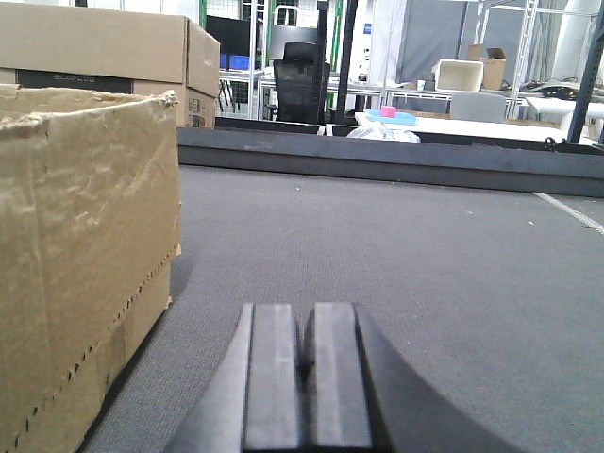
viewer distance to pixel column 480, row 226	73.0 cm
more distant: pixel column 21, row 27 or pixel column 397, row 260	pixel column 21, row 27
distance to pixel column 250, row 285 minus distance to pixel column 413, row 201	-33.2 cm
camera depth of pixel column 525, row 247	66.0 cm
